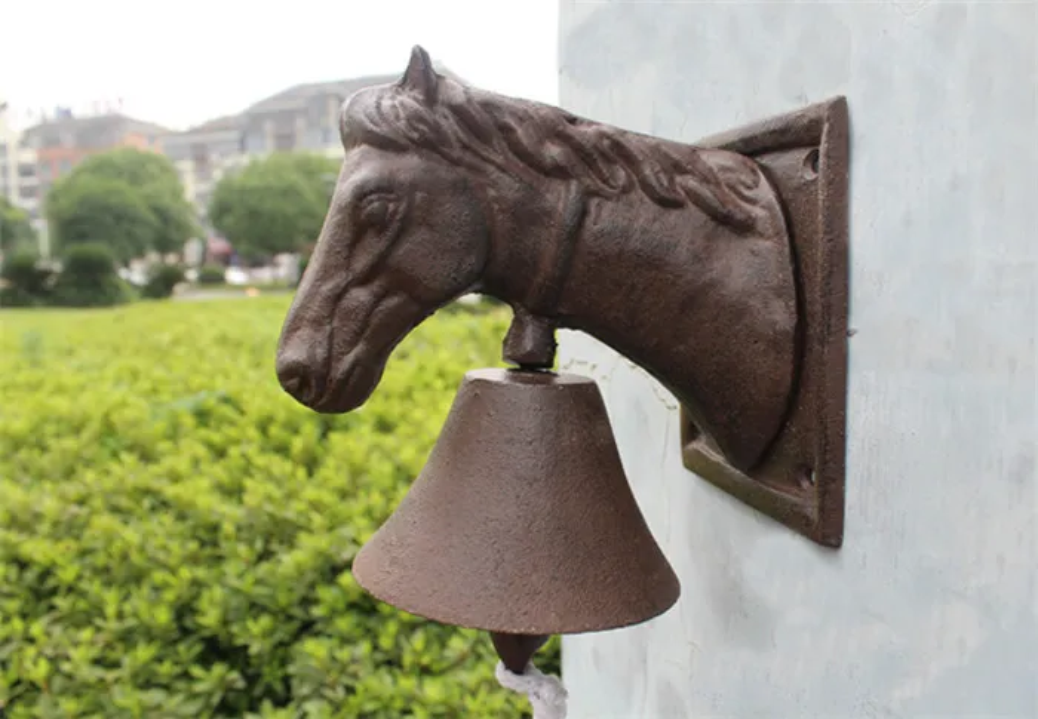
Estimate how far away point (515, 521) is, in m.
0.76
